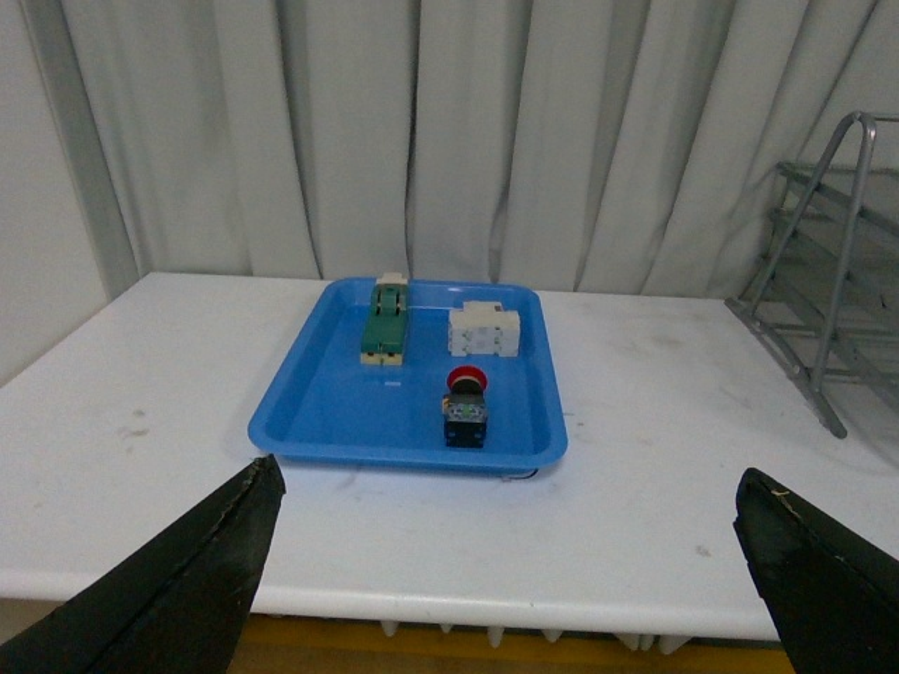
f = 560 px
**Side of the tray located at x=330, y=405 with respect to the end effector: left or right?
Options: left | right**
left

**What is the depth value of the tray?
Options: 53 cm | 79 cm**
53 cm

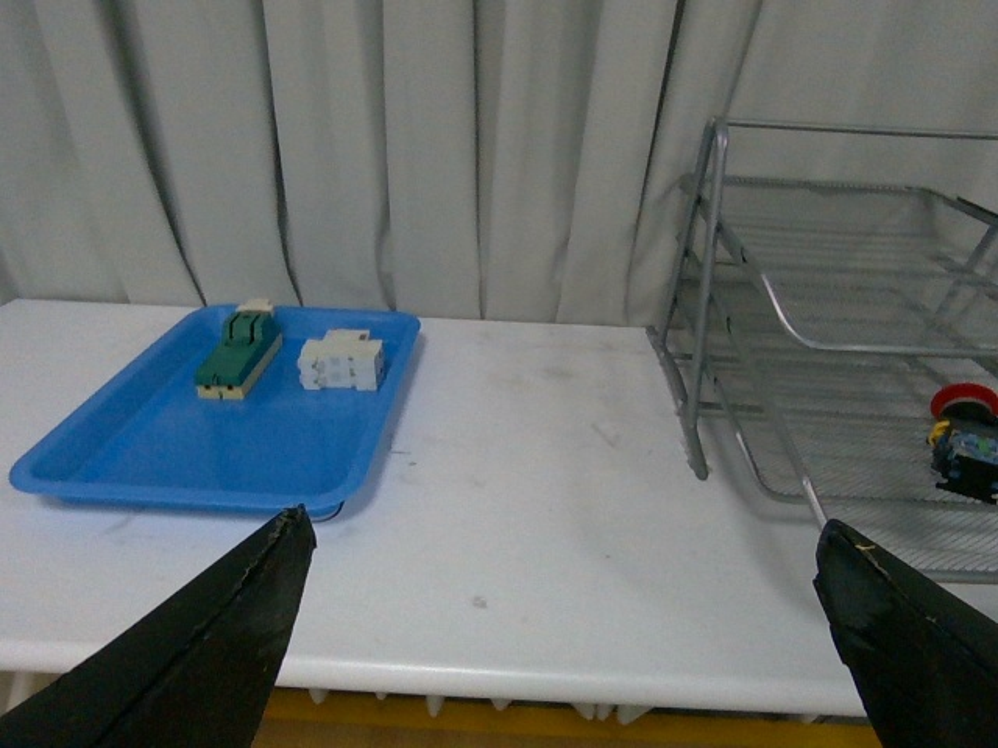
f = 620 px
**Side of the button located at x=967, y=444 with respect to the end effector: left or right?
Options: left | right**
right

**What is the depth value of the button located at x=967, y=444?
Options: 164 cm | 37 cm | 78 cm**
37 cm

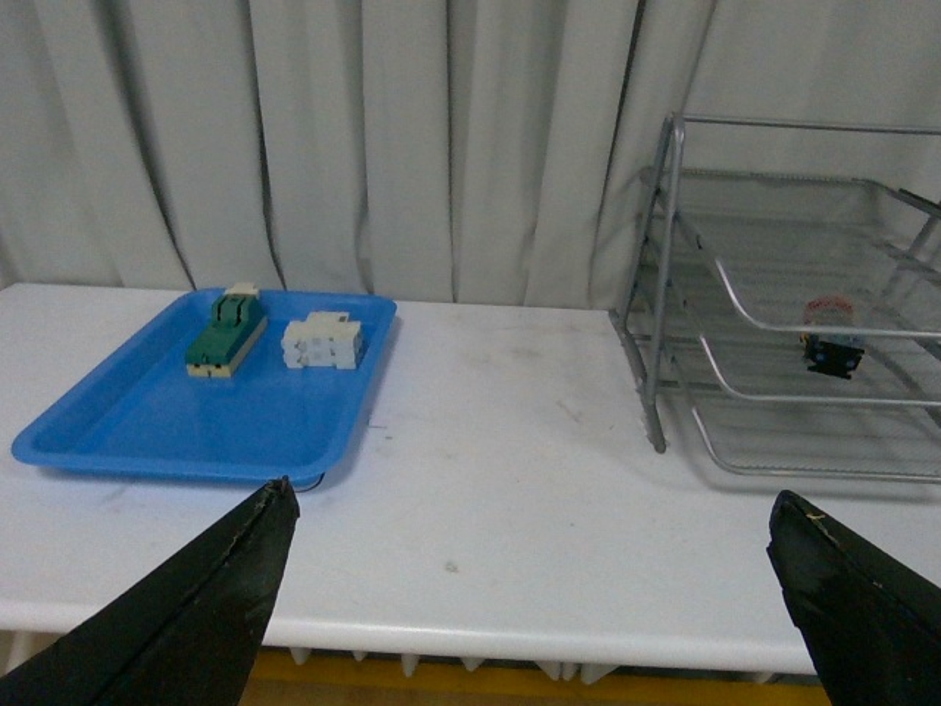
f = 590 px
**Side of the rack located at x=669, y=219 with respect to the end effector: left or right?
Options: right | left**
right

**What is the depth value of the rack located at x=669, y=219?
Options: 49 cm | 30 cm**
49 cm

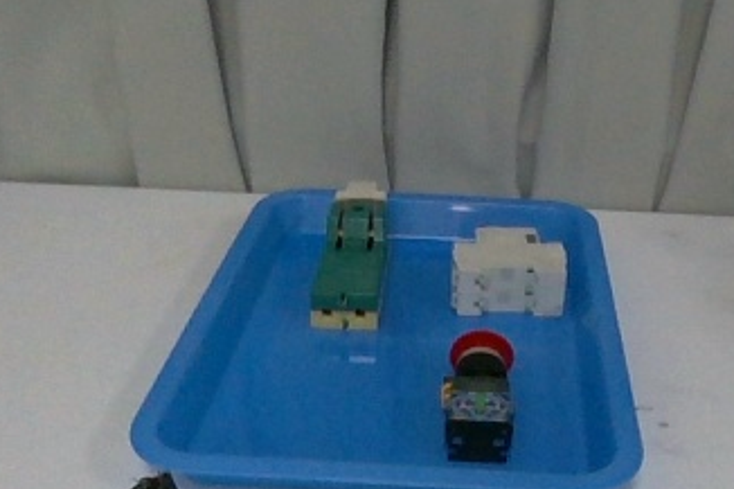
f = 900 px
**What is the depth value of the button located at x=480, y=397?
Options: 31 cm | 48 cm**
48 cm

